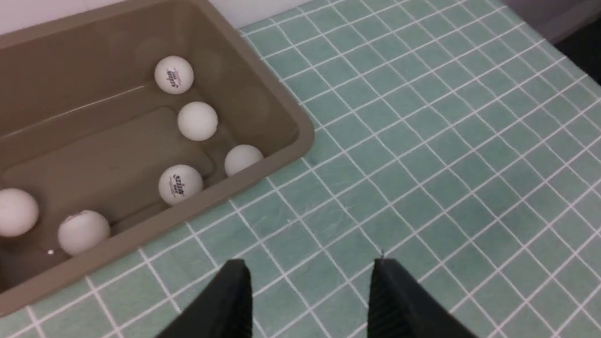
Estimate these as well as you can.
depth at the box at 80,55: 47 centimeters
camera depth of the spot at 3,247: 42 centimeters
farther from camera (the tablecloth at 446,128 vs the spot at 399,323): the tablecloth at 446,128
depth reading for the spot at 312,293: 47 centimeters
